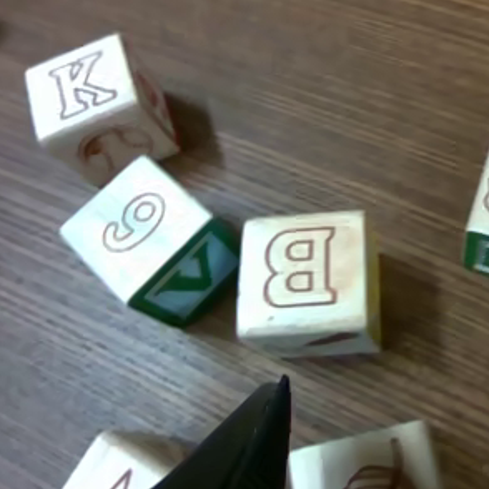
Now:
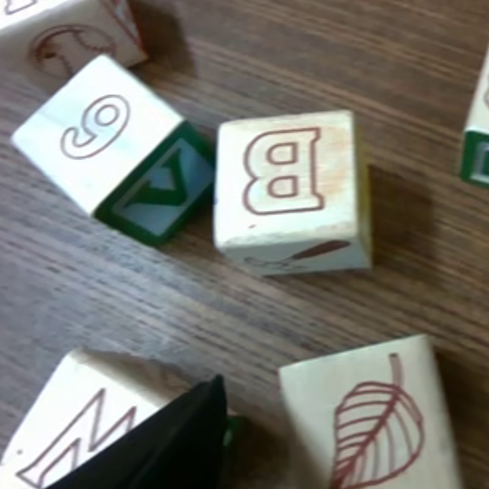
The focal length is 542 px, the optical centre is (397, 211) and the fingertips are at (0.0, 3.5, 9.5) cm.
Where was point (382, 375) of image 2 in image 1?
[383, 460]
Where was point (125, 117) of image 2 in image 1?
[160, 213]
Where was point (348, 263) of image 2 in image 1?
[358, 349]
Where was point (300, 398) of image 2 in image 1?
[308, 481]
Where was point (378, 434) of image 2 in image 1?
out of view
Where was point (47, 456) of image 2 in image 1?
out of view
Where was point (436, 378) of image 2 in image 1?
[433, 462]
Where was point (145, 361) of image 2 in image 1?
[167, 440]
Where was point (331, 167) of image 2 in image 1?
[344, 264]
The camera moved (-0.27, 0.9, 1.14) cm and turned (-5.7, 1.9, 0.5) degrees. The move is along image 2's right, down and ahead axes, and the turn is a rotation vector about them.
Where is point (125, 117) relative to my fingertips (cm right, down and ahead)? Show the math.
Match in image 1: (160, 213)
Lens distortion: small
Corrected for the turn = (160, 213) rotated by (5.7, -1.9, -0.5) degrees = (137, 161)
Shift in y = 161 − 117 = 44 px
Pixels from centre = 161 − 211 = -50 px
Depth = (focal length × move down − pixels from centre × move ahead) ÷ shift = (542 × 0.9 − (-50) × 1.14) ÷ 44 = (487.8 − (-57)) ÷ 44 = 544.8 ÷ 44 = 12.4 cm
Right of the camera = (x − centre x) × depth ÷ focal length = (125 − 397) × 12.4 ÷ 542 = -6.2 cm
Down from the camera = (y − centre y) × depth ÷ focal length = (117 − 211) × 12.4 ÷ 542 = -2.2 cm
From the fingertips = (right, down, depth) − fingertips = (-6.2, -2.2, 12.4) − (0.0, 3.5, 9.5) = (-6.2, -5.7, 2.9) cm
Between the fingers? no
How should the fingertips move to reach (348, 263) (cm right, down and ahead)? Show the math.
Match in image 1: (358, 349)
Lens distortion: small
Corrected for the turn = (358, 349) rotated by (5.7, -1.9, -0.5) degrees = (342, 294)
Shift in y = 294 − 263 = 31 px
Pixels from centre = 294 − 211 = 83 px
Depth = (focal length × move down − pixels from centre × move ahead) ÷ shift = (542 × 0.9 − 83 × 1.14) ÷ 31 = (487.8 − 94.62) ÷ 31 = 393.18 ÷ 31 = 12.7 cm
Right of the camera = (x − centre x) × depth ÷ focal length = (348 − 397) × 12.7 ÷ 542 = -1.1 cm
Down from the camera = (y − centre y) × depth ÷ focal length = (263 − 211) × 12.7 ÷ 542 = 1.2 cm
From the fingertips = (right, down, depth) − fingertips = (-1.1, 1.2, 12.7) − (0.0, 3.5, 9.5) = (-1.1, -2.3, 3.2) cm
Between the fingers? no
